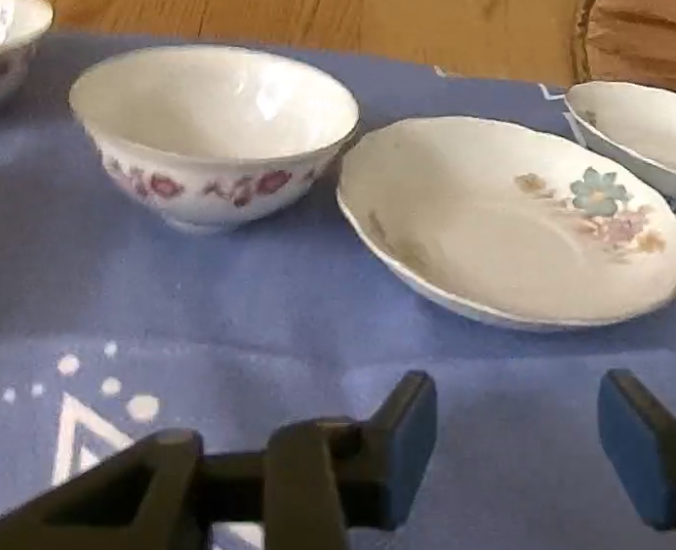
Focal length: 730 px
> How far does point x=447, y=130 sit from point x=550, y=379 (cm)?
11.0
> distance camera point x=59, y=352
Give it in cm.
17.6
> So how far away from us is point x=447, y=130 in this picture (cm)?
26.0
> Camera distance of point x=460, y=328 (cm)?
20.1
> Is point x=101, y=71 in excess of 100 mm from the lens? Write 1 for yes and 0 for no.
1
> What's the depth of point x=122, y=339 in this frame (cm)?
18.1
